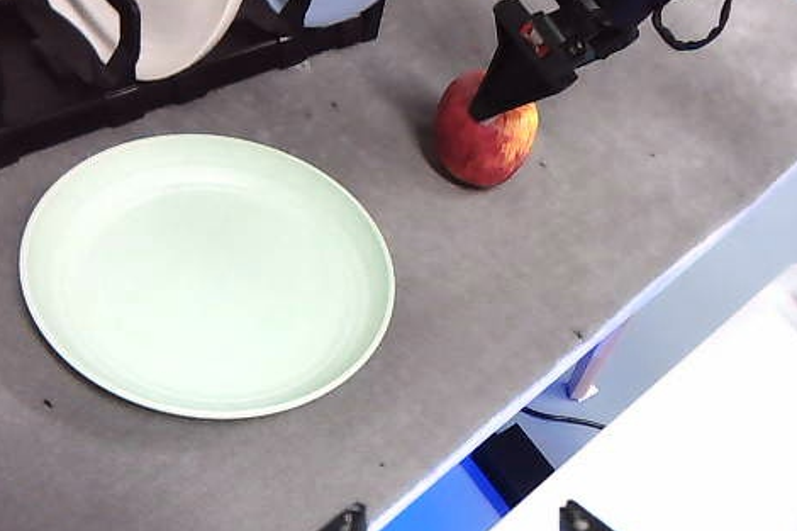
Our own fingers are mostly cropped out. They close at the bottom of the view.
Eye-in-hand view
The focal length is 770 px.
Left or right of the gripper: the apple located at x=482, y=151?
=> Right, no doubt.
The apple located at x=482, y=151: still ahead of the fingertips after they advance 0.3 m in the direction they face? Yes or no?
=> Yes
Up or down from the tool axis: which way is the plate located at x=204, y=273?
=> Move down.
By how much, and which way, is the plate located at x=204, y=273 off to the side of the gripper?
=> It's 0.151 m left.
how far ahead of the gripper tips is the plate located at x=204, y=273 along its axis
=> Roughly 0.327 m ahead of the tips.
